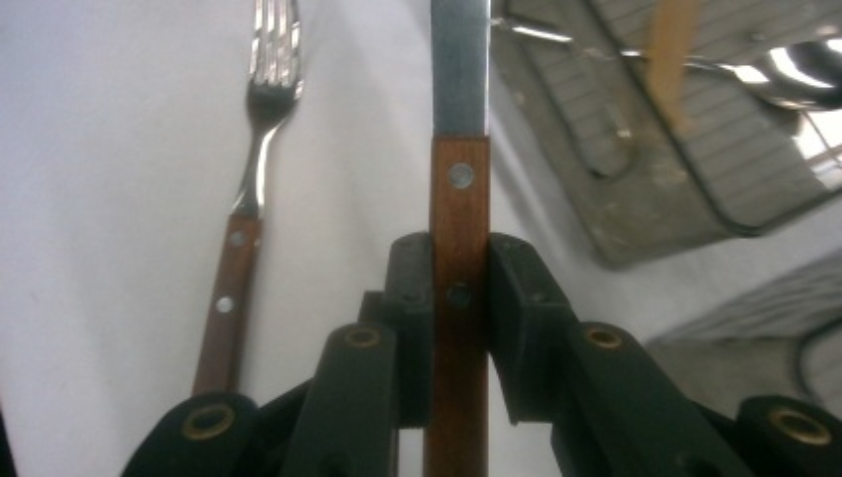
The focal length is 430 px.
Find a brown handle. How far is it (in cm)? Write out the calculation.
Position in the image: (217, 372)
Opposite edges: (212, 304), (247, 311)
Span in the image = √((247 − 212)² + (311 − 304)²) = 36 px
Actual span ≈ 1.4 cm
Depth = focal length × actual span / span in the image = 430 × 1.4 / 36 = 16.7 cm
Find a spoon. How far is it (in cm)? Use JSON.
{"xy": [793, 74], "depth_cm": 19.5}
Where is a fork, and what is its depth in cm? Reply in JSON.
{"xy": [277, 84], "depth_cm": 20.2}
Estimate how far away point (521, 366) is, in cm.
7.1
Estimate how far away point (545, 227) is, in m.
0.193
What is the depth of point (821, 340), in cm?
18.3
